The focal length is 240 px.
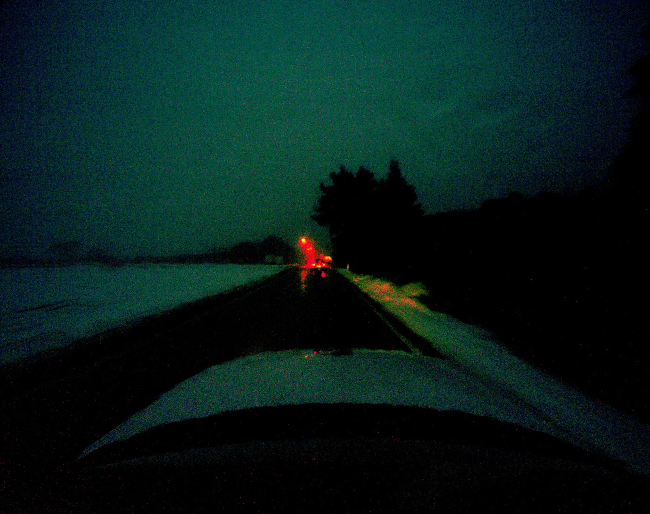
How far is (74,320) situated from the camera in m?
6.81

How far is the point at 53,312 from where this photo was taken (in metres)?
7.25

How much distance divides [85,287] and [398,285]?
612 inches

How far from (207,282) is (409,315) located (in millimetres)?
13314

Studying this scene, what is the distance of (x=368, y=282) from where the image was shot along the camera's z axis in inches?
552

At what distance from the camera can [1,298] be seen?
9027 millimetres

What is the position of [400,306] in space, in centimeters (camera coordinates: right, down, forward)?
(224, 158, 764)

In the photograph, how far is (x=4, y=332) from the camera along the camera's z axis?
18.8 feet

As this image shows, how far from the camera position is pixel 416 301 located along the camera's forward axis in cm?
812

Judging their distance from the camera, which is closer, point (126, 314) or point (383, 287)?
point (126, 314)

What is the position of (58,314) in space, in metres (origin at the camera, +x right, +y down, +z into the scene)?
(-7.93, 1.69, 7.11)

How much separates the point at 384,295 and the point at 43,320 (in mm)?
10333

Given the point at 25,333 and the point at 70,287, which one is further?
the point at 70,287

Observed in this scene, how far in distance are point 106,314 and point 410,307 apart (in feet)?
31.3

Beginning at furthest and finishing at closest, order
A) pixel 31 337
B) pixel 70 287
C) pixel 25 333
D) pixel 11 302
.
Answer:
1. pixel 70 287
2. pixel 11 302
3. pixel 25 333
4. pixel 31 337

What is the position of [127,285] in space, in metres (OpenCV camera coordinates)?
(-10.71, 1.59, 12.90)

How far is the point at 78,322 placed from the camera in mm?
6510

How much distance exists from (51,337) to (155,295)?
6097 millimetres

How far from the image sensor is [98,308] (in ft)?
26.1

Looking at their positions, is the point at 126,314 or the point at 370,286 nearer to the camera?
the point at 126,314

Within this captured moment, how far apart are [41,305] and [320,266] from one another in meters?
23.7

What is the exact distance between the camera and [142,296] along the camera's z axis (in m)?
9.93

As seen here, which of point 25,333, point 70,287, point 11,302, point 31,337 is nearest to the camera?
point 31,337
